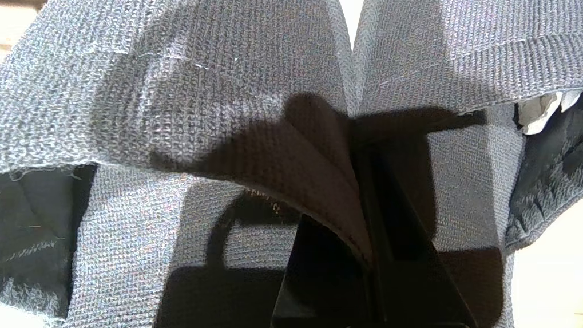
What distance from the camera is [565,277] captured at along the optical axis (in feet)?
1.46

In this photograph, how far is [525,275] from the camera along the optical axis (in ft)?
1.48

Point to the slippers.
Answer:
(317,67)

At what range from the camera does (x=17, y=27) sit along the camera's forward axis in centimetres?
47.0

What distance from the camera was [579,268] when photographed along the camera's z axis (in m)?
0.44

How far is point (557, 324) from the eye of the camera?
18.21 inches
